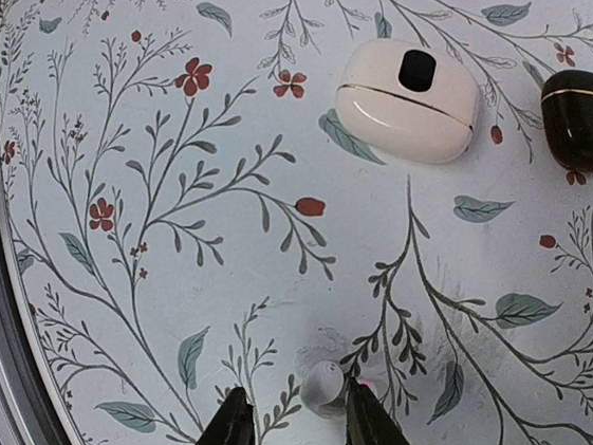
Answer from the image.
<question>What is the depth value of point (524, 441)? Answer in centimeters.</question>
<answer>That's 11.3 cm.</answer>
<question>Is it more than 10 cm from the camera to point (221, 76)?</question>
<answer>yes</answer>
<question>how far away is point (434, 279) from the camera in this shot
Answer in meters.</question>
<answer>Close to 0.129 m.</answer>
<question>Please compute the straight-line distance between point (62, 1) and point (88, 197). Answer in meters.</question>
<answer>It's about 0.154 m.</answer>
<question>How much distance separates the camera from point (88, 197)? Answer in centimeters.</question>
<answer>Around 15.3 cm.</answer>
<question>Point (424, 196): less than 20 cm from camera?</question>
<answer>yes</answer>
